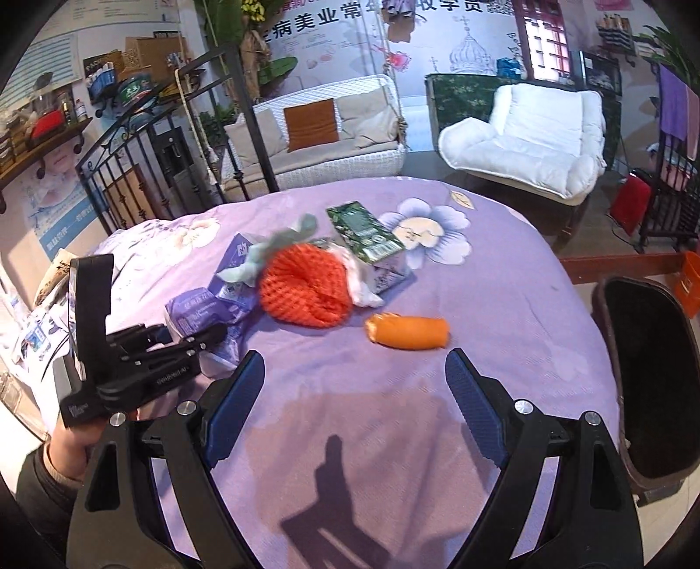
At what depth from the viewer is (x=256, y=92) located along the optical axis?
1.717 meters

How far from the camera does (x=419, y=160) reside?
2052 millimetres

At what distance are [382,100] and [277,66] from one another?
1317mm

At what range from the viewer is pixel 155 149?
114.9cm

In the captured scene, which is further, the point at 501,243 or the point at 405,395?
the point at 501,243

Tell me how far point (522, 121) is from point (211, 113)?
259.6 centimetres

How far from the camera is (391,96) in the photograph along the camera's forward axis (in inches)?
52.20

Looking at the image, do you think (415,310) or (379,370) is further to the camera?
(415,310)

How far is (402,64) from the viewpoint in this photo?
1782 millimetres

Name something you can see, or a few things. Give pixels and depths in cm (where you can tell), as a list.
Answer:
- net [306,289]
- white armchair [538,136]: 114.5 cm
- purple flowered cloth [503,307]: 22.0 cm
- wicker sofa [324,150]: 143.2 cm
- dark bin [608,333]
- orange peel [409,333]: 22.0 cm

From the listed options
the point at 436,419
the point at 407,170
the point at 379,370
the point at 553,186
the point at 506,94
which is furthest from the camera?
the point at 407,170

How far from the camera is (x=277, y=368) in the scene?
22.5 centimetres

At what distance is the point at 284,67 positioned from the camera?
6.015ft

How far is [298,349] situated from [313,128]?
1.760 metres

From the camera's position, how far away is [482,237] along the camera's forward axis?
29.8 cm

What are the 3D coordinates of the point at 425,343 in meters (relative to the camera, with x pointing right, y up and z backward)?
(0.057, -0.050, -0.214)

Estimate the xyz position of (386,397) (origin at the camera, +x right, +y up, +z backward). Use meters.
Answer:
(0.023, -0.083, -0.182)

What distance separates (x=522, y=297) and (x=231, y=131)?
2000 millimetres
